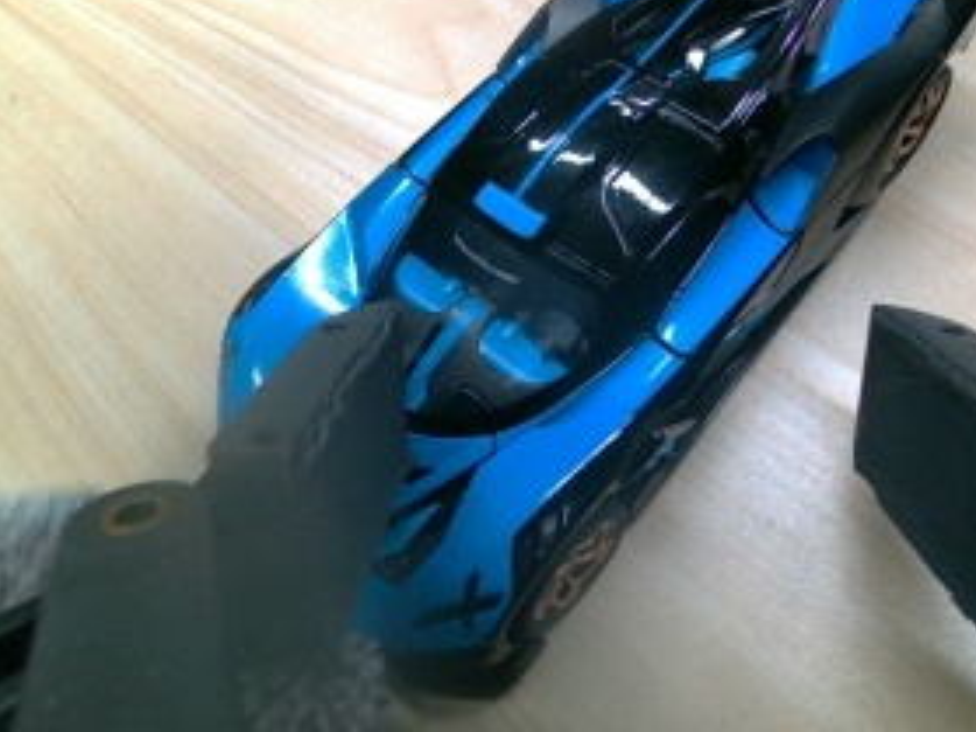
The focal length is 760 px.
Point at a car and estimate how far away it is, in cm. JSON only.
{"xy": [596, 236], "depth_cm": 10.4}
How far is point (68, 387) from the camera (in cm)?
15.2
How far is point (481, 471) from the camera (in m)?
0.10
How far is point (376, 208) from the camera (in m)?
0.12
